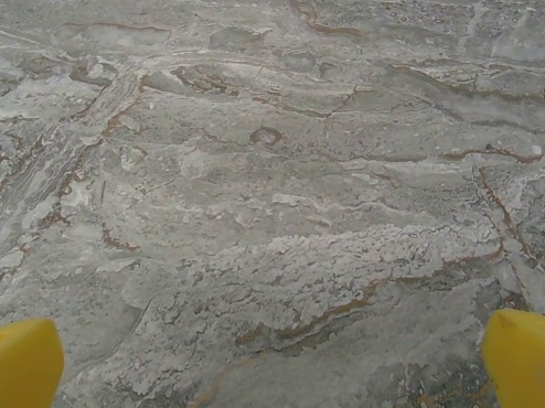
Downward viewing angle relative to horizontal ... 57°
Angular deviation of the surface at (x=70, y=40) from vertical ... 90°
